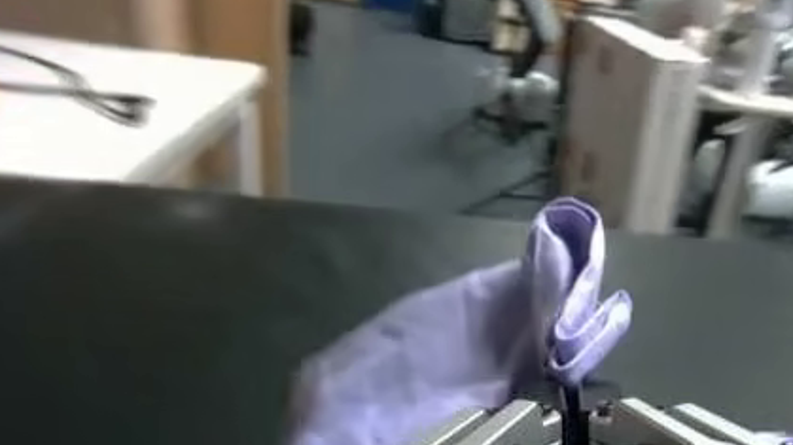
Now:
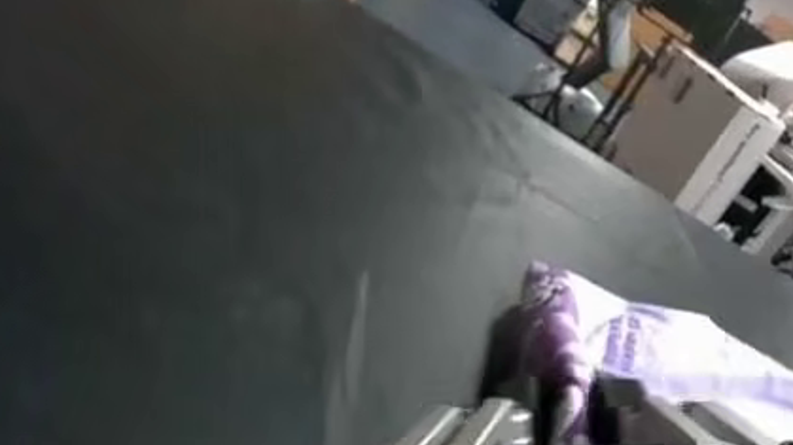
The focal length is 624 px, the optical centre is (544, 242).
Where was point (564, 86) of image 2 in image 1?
[512, 80]
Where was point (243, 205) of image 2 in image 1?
out of view
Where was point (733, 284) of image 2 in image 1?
[664, 291]
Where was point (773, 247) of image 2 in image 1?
[750, 162]
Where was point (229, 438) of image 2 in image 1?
out of view
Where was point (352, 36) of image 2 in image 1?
[260, 240]
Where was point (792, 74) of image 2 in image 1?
out of view
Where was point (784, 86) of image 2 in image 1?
out of view
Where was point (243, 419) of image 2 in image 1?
out of view
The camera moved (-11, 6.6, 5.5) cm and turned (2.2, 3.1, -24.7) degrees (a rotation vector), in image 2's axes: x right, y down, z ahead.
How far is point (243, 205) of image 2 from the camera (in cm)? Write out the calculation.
In image 1: out of view, so can't triangulate
Estimated depth ~ 24.1 cm
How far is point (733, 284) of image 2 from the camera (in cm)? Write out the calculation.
In image 1: (664, 291)
Lens distortion: small
Corrected for the turn = (664, 291) rotated by (-2.2, -3.1, 24.7) degrees = (595, 352)
Parallax in x = 595 - 733 = -138 px
Pixels from centre = 595 - 544 = 51 px
Depth = (focal length * move right - pixels from centre * move ahead) / parallax = (624 * (-11) - 51 * 5.5) / (-138) = (-6864 - 280.5) / (-138) = -7144.5 / (-138) = 51.8 cm
